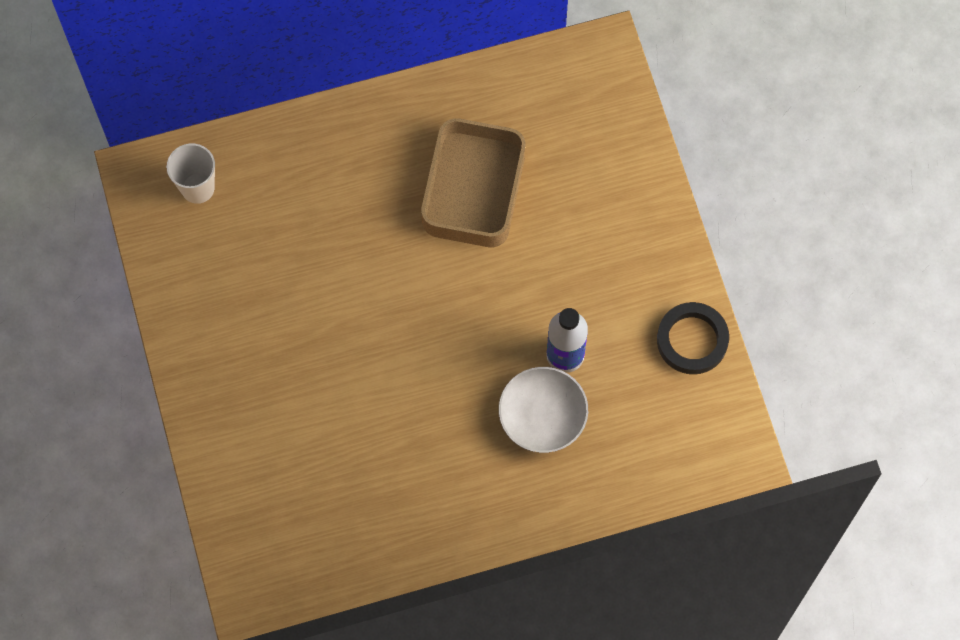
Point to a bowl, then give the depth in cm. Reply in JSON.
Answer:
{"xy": [543, 409], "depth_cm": 346.9}

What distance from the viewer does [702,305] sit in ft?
11.49

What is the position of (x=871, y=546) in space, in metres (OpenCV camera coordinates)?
(0.725, 0.419, 4.196)

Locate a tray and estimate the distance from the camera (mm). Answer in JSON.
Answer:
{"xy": [473, 182], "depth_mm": 3593}

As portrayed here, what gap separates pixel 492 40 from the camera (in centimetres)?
439.6

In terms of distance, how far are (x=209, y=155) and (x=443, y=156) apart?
1.222 feet

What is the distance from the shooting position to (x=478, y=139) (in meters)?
3.62

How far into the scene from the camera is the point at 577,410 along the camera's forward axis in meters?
3.46

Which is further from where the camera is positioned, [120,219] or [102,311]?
[102,311]

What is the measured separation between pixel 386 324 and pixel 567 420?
320 millimetres

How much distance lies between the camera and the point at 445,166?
360.2cm

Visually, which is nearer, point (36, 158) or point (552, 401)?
point (552, 401)

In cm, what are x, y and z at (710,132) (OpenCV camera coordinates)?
(45.4, -37.0, 446.9)

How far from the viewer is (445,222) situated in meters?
3.57

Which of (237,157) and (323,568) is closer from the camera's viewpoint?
(323,568)

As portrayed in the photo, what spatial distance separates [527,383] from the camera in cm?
347.2

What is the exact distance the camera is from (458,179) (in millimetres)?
3594

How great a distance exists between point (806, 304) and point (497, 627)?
4.668ft

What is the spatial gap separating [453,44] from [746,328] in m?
0.78
